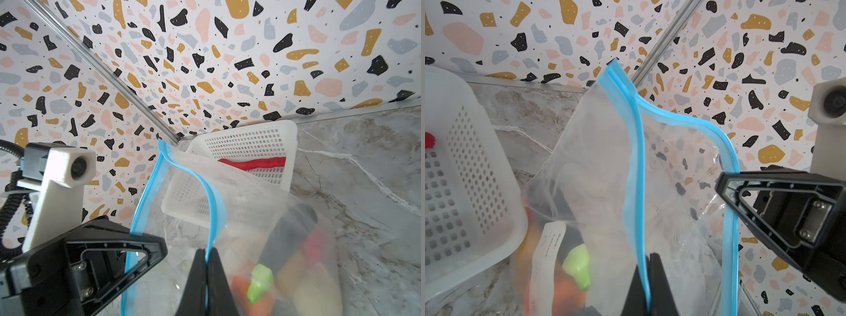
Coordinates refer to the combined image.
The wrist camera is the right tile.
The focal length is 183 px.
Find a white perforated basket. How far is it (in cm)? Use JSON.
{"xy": [433, 187], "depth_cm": 26.8}
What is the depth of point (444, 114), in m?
0.285
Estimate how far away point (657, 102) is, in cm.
72.6
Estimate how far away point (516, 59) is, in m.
0.435
